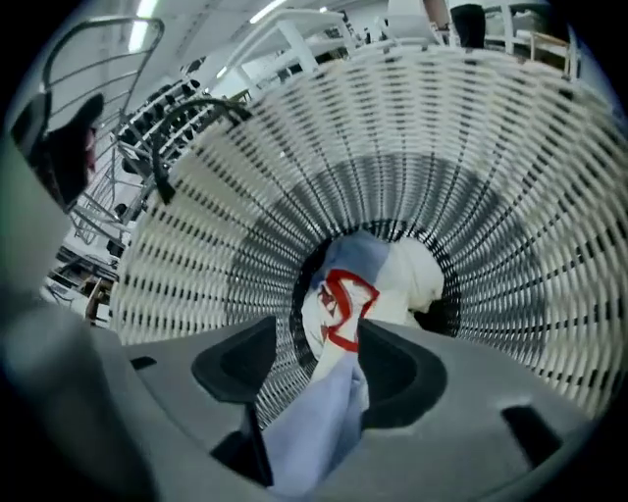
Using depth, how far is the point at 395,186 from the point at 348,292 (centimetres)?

20.6 cm.

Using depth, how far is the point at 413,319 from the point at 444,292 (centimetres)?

7.9 cm.

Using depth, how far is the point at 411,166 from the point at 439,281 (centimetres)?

21.0 cm.

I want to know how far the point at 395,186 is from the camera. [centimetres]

22.8 cm.

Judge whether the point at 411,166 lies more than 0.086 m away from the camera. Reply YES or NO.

YES.

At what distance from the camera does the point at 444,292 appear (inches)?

8.8 in.

